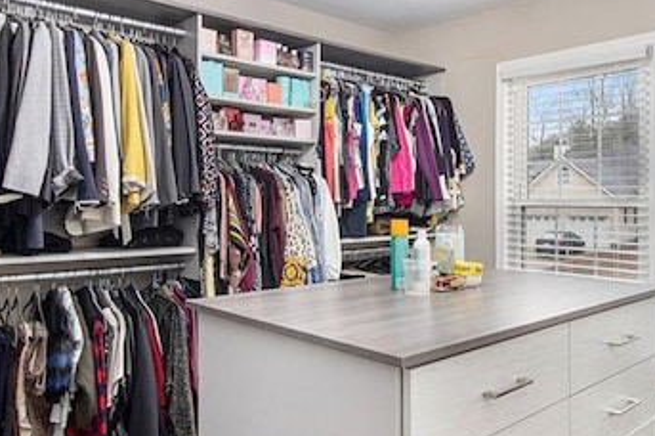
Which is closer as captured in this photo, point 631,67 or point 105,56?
point 105,56

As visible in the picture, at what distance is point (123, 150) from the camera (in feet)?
8.35

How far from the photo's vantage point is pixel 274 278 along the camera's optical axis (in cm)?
319

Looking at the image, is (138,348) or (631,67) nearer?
(138,348)

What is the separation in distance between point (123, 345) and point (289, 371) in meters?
1.43

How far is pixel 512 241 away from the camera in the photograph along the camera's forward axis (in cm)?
400

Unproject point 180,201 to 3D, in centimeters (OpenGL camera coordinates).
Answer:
(-67, 7, -277)

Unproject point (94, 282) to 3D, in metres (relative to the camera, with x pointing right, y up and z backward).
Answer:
(-1.11, -0.31, -2.89)

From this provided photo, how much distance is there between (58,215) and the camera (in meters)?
2.58

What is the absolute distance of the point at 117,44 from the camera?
103 inches

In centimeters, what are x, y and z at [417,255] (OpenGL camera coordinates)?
(28, -12, -193)

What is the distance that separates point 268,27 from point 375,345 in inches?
93.9

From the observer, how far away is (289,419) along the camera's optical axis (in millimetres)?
1392

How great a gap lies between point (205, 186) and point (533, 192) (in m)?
2.16

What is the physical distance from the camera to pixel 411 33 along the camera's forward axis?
456cm

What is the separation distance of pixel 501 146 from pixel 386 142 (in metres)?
0.79

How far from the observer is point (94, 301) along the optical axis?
264 centimetres

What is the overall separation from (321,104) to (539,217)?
1.55m

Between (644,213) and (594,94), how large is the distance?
0.74 meters

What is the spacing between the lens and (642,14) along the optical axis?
334 cm

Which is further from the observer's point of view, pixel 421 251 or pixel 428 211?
pixel 428 211

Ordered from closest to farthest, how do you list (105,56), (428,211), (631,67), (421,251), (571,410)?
(571,410), (421,251), (105,56), (631,67), (428,211)

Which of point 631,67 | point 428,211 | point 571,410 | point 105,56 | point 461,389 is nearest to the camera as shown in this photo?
point 461,389
